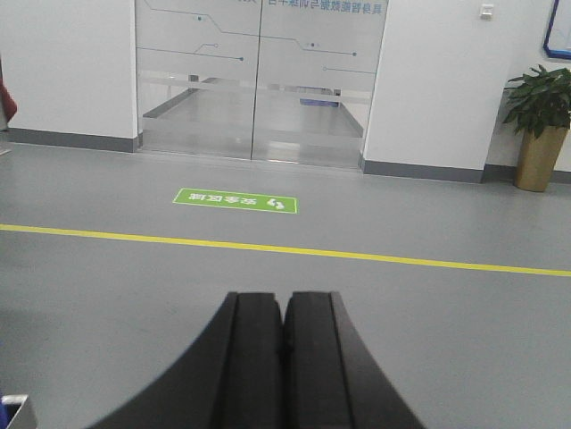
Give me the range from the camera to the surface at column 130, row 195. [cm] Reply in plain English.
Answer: The surface at column 130, row 195 lies at roughly 263.7 cm from the camera.
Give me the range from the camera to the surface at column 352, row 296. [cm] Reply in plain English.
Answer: The surface at column 352, row 296 lies at roughly 180.9 cm from the camera.
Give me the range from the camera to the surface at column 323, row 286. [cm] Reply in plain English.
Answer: The surface at column 323, row 286 lies at roughly 185.7 cm from the camera.
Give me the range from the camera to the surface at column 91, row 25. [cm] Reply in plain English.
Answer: The surface at column 91, row 25 lies at roughly 314.8 cm from the camera.
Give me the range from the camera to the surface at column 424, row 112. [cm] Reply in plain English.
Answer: The surface at column 424, row 112 lies at roughly 335.6 cm from the camera.
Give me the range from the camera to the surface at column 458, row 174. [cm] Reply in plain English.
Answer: The surface at column 458, row 174 lies at roughly 350.5 cm from the camera.
